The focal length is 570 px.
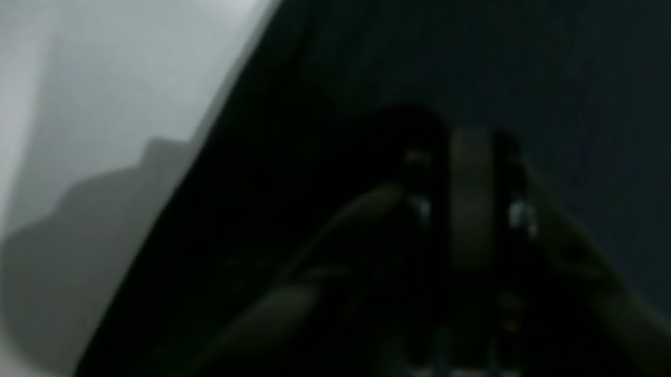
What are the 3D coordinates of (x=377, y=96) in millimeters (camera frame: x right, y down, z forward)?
(15, -31, 190)

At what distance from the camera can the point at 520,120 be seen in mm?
206

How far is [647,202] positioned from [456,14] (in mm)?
116

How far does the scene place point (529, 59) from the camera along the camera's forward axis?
0.687 feet

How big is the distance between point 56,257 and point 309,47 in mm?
90

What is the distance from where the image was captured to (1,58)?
0.535 feet

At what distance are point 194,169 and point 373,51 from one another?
0.220ft

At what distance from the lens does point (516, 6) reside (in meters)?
0.209

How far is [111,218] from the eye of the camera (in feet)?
0.553

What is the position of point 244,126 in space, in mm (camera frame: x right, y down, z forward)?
(-26, -18, 178)

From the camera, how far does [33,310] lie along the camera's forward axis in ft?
0.533

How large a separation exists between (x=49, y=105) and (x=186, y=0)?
0.046m

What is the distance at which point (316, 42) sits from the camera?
0.606 ft

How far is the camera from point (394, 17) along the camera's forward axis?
0.193 meters

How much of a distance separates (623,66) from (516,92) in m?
0.060

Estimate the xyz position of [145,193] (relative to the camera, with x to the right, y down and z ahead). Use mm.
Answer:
(-50, 1, 171)

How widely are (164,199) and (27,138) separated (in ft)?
0.115

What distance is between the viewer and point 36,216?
16.4cm
